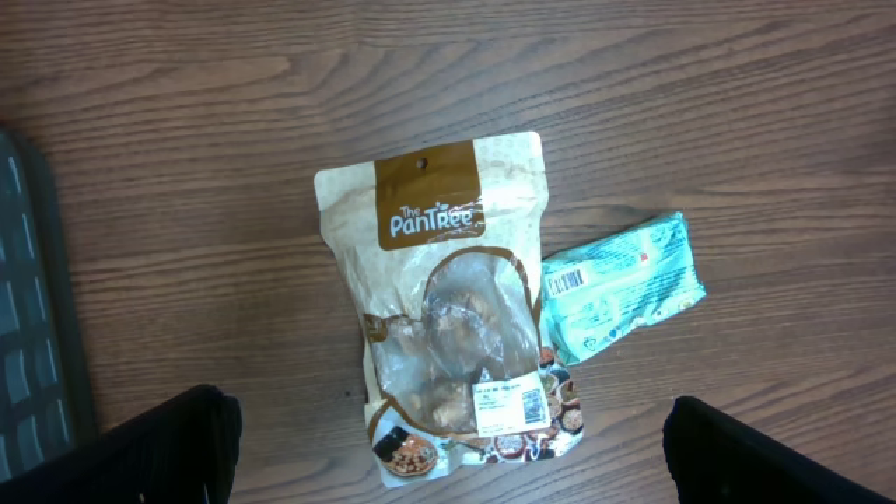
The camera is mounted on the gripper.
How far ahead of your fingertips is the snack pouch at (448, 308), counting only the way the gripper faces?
18.3 cm
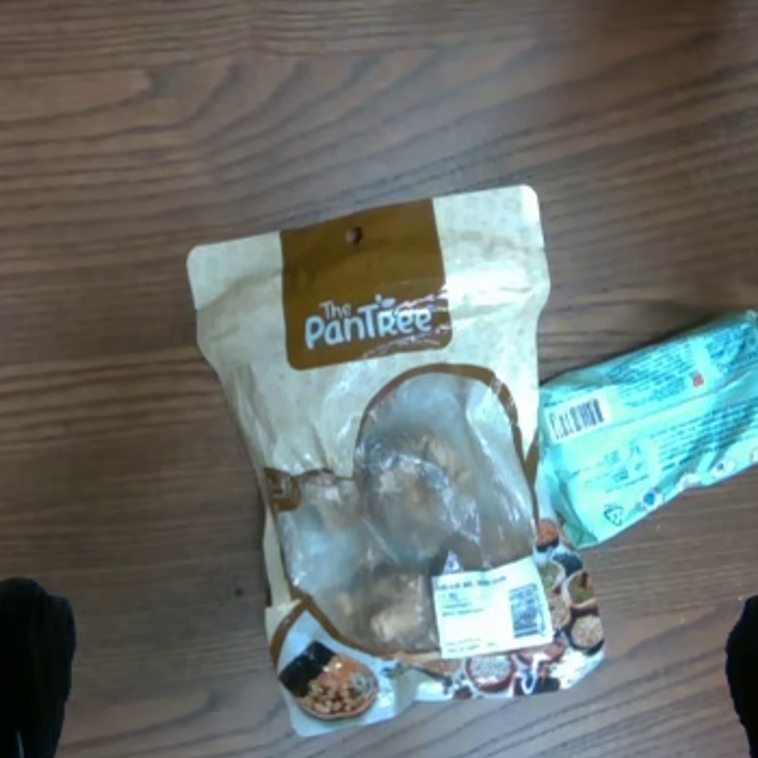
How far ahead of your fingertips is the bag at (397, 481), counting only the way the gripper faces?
17.9 cm
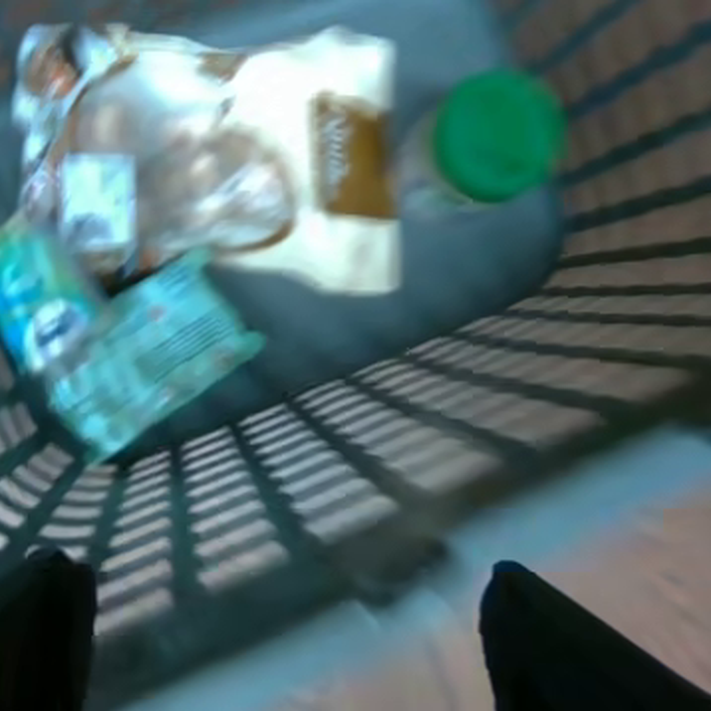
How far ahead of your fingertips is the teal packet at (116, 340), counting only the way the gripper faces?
26.4 cm
